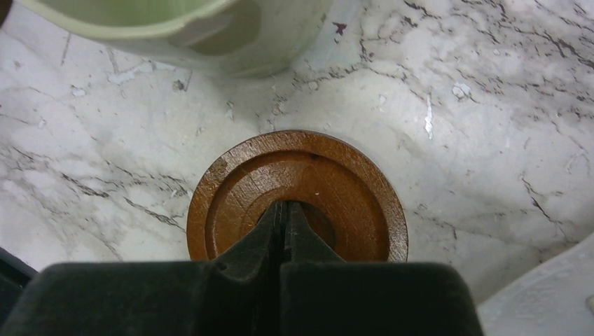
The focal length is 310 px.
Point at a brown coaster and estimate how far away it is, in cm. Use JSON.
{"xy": [231, 196], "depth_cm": 15.4}
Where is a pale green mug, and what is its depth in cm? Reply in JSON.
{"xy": [210, 31], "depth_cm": 6.8}
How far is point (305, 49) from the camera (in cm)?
14.2
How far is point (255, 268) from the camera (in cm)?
7.1
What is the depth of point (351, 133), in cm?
14.6
